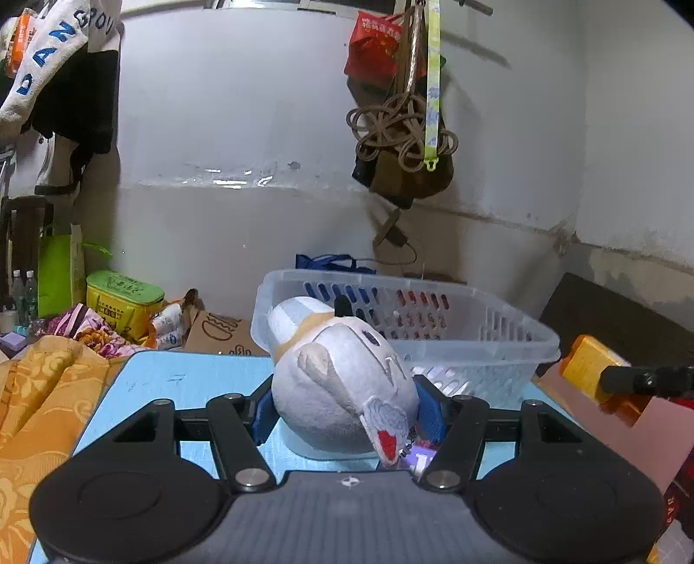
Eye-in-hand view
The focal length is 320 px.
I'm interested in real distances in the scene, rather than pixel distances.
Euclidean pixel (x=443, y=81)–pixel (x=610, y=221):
33.7 in.
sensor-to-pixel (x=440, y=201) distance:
41.4 in.
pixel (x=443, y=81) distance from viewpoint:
35.4 in.
